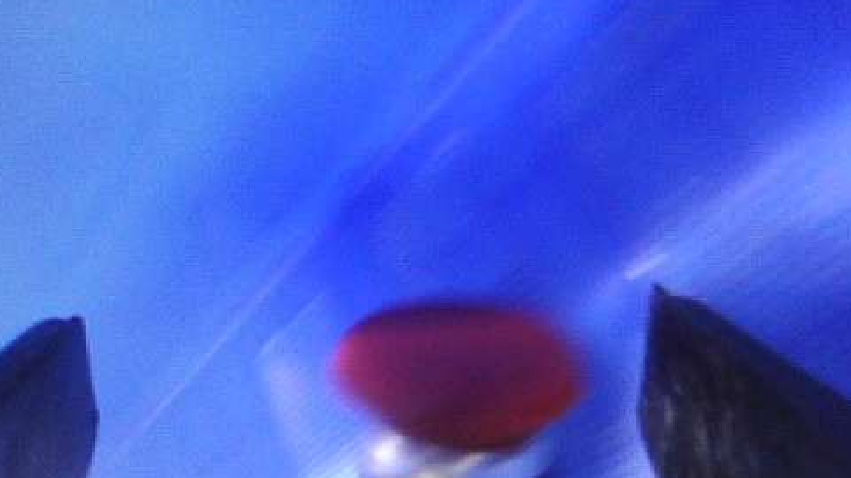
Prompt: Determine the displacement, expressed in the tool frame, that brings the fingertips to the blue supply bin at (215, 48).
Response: left by 2.3 cm, up by 3.8 cm, forward by 2.7 cm

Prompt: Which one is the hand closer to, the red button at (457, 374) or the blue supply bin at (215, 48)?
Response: the red button

